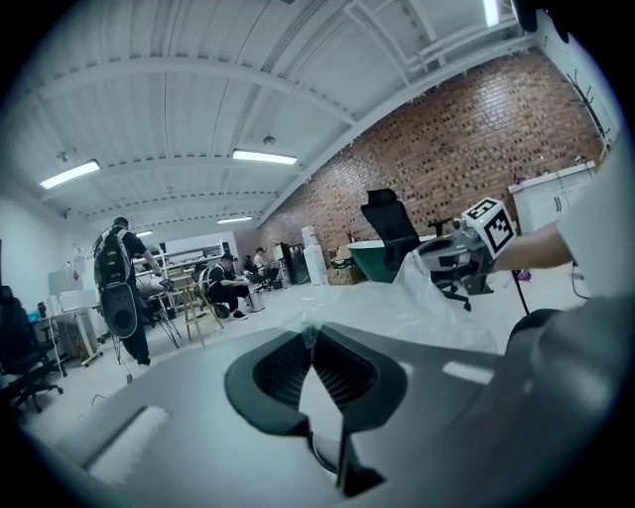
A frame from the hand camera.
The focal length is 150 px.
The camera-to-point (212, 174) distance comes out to 9 feet.
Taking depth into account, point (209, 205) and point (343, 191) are 13 feet apart.
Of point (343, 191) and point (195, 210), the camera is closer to point (343, 191).
